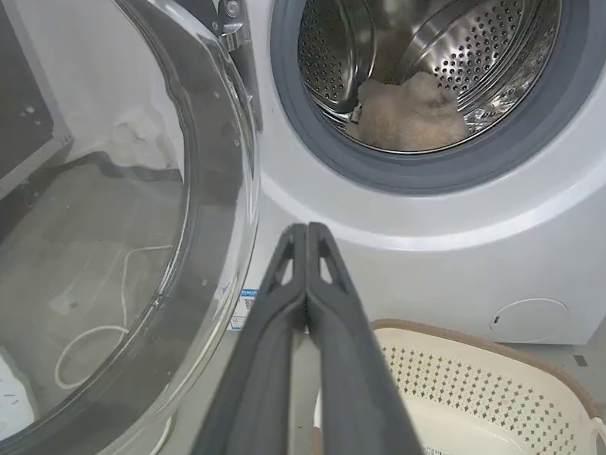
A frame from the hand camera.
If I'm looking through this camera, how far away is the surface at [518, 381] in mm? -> Approx. 484 millimeters.
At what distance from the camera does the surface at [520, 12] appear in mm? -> Approx. 601 millimeters.
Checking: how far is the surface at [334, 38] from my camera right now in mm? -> Approx. 717 millimeters.
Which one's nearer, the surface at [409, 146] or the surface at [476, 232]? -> The surface at [476, 232].
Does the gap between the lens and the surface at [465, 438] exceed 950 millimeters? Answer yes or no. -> No.
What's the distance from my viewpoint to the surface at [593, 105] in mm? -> Approx. 382 millimeters.
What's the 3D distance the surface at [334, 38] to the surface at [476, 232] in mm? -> Approx. 468 millimeters.
